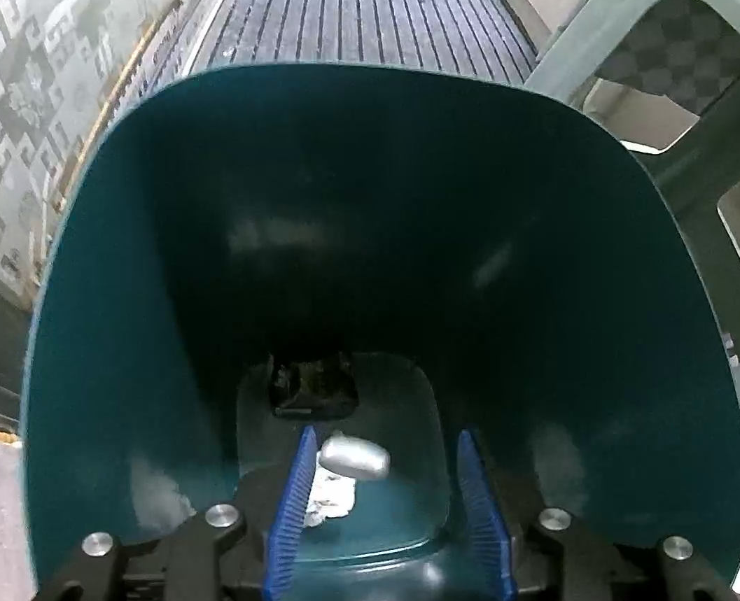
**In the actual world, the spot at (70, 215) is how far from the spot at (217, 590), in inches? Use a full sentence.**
The distance separating the spot at (70, 215) and the spot at (217, 590) is roughly 4.1 inches.

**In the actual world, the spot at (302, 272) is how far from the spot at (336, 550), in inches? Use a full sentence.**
The distance separating the spot at (302, 272) and the spot at (336, 550) is roughly 9.0 inches.

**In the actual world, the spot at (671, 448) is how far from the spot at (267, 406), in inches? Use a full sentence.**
The distance separating the spot at (671, 448) and the spot at (267, 406) is roughly 11.7 inches.

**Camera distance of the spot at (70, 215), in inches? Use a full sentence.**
The spot at (70, 215) is at a depth of 3.9 inches.

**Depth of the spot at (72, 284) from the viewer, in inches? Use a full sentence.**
From the viewpoint of this photo, the spot at (72, 284) is 4.0 inches away.

